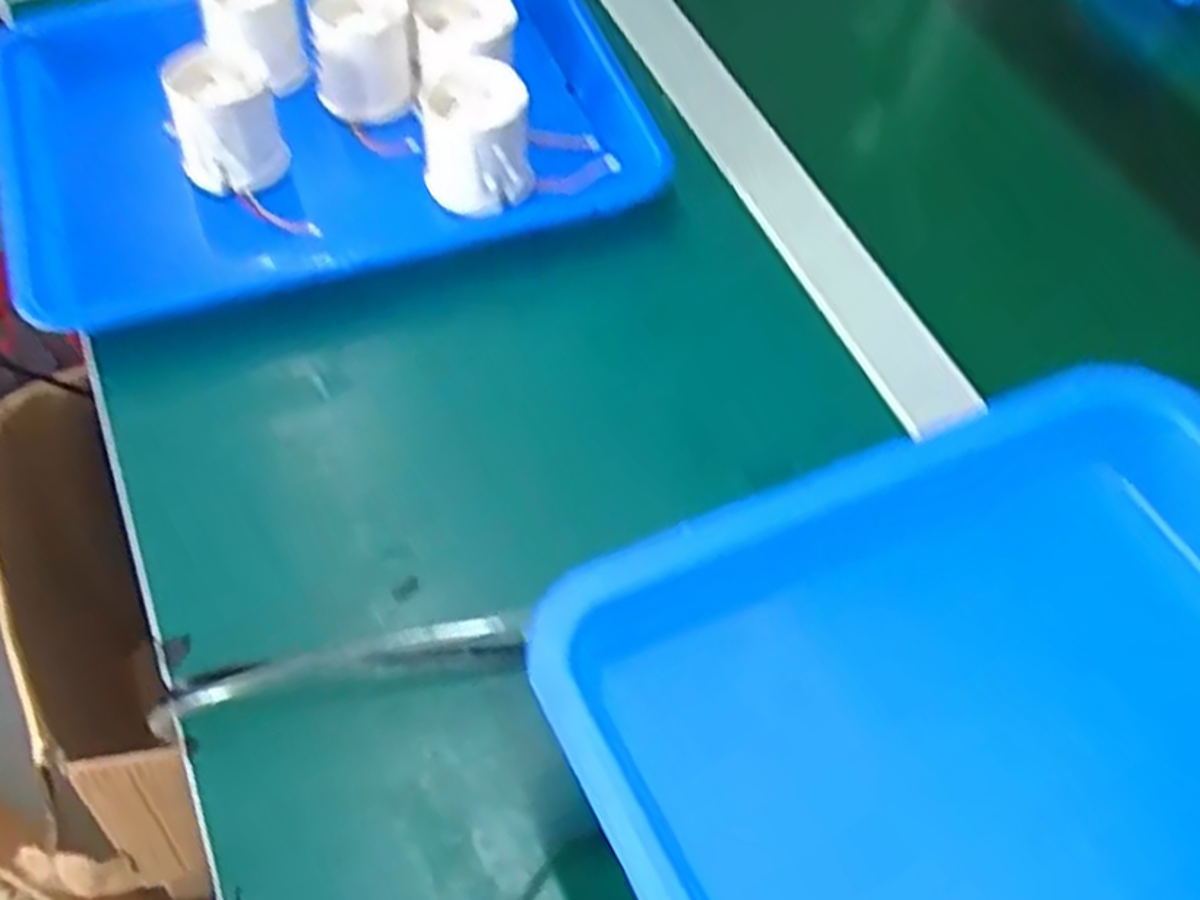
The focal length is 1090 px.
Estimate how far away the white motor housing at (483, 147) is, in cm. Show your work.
Endpoints: (476, 55), (476, 218)
Actual size: about 8.3 cm
Size in the image = 218 - 55 = 163 px
Depth = focal length * actual size / size in the image = 1090 * 8.3 / 163 = 55.5 cm
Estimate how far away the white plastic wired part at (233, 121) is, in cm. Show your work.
Endpoints: (203, 44), (246, 195)
Actual size: about 8.2 cm
Size in the image = sqrt((246 - 203)^2 + (195 - 44)^2) = 157 px
Depth = focal length * actual size / size in the image = 1090 * 8.2 / 157 = 56.9 cm
